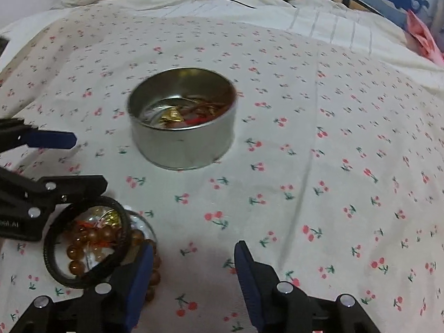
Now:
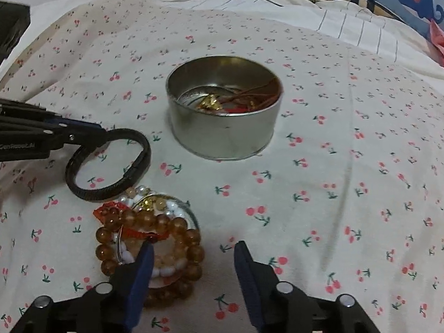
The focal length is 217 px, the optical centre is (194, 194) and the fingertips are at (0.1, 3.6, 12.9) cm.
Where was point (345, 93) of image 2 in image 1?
[311, 92]
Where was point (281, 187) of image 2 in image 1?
[238, 192]
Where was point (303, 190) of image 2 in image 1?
[260, 193]
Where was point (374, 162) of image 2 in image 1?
[337, 159]
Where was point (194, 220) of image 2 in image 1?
[151, 230]
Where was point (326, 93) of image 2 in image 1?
[290, 94]
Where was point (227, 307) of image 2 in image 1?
[187, 305]
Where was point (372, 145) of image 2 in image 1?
[336, 142]
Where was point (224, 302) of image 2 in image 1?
[184, 301]
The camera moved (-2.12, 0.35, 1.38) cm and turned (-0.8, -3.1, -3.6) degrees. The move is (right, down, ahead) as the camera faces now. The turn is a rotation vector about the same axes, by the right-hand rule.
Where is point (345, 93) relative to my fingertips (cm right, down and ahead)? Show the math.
Match in image 1: (311, 92)
Lens distortion: too large to triangulate
Estimated depth ≈ 20.2 cm
Right of the camera ≈ 19.2 cm
Down from the camera ≈ -12.9 cm
Offset = (right, down, depth) - fingertips = (19.2, -12.9, 20.2) - (0.1, 3.6, 12.9) = (19.1, -16.5, 7.3) cm
Between the fingers? no
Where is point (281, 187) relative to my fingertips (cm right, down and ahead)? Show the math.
Match in image 1: (238, 192)
Lens distortion: too large to triangulate
Estimated depth ≈ 15.2 cm
Right of the camera ≈ 6.5 cm
Down from the camera ≈ -0.6 cm
Offset = (right, down, depth) - fingertips = (6.5, -0.6, 15.2) - (0.1, 3.6, 12.9) = (6.4, -4.2, 2.3) cm
Between the fingers? no
